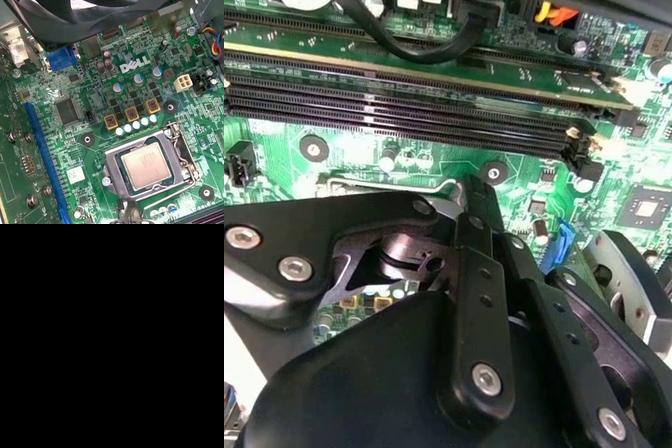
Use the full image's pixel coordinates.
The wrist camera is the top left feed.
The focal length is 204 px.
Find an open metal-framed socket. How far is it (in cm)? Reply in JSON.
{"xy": [113, 167], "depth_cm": 16.4}
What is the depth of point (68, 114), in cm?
17.5
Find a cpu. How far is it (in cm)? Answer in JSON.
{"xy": [147, 166], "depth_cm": 16.2}
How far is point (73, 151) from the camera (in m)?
0.172
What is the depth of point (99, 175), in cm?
17.0
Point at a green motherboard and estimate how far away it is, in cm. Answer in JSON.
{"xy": [101, 100], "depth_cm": 17.6}
